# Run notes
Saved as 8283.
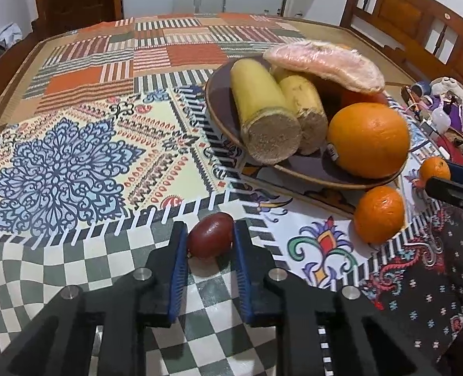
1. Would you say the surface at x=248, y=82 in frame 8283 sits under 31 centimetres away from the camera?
Yes.
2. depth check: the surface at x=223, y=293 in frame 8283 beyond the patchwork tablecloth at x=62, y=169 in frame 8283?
No.
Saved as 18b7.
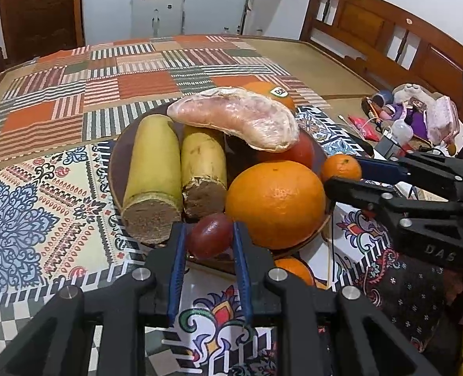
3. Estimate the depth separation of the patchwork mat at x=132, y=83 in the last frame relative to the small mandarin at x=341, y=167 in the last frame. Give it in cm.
Something like 50.0 centimetres.
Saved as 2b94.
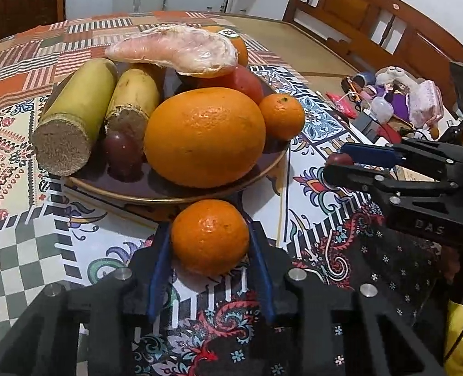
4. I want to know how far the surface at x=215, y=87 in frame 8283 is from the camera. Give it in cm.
About 19.6 centimetres from the camera.
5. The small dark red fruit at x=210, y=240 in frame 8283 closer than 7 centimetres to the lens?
No.
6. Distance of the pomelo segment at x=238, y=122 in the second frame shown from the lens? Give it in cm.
Close to 16.8 centimetres.
